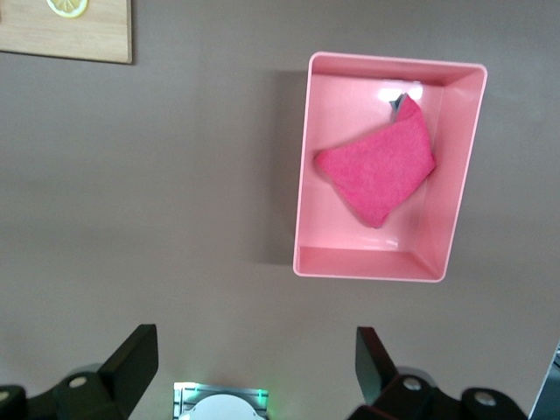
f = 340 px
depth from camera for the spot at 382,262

about 573 mm

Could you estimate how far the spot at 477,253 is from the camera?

about 625 mm

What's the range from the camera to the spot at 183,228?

about 603 mm

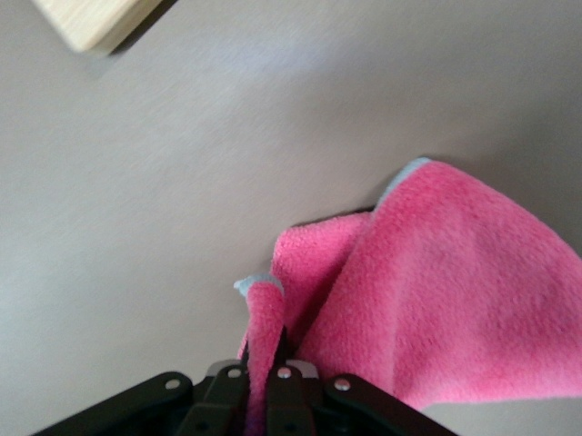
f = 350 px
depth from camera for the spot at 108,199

about 179 mm

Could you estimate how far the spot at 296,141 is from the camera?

about 155 mm

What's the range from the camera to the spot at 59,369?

about 226 mm

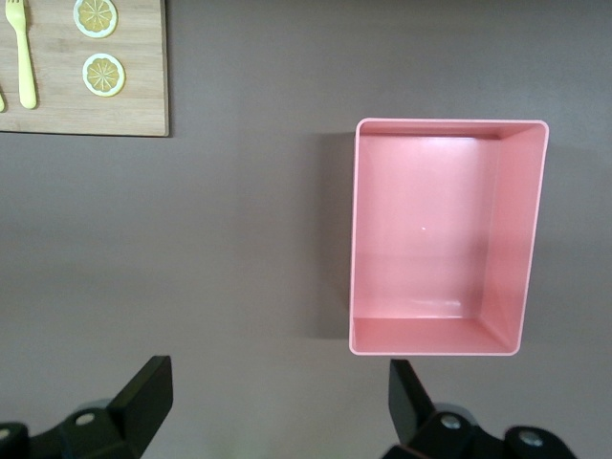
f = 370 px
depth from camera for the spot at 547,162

about 560 mm

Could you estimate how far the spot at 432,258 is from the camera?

about 592 mm

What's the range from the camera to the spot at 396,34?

about 528 mm

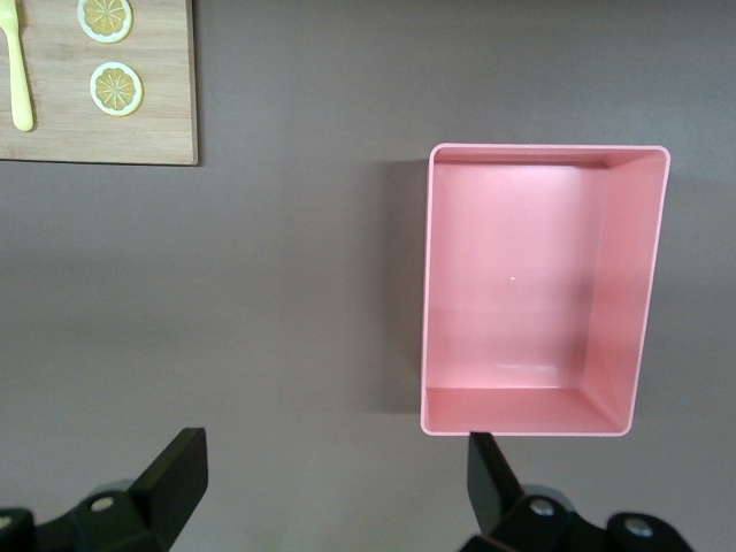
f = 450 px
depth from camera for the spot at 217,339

about 589 mm

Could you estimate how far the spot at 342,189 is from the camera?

about 548 mm

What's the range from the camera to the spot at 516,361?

about 591 mm

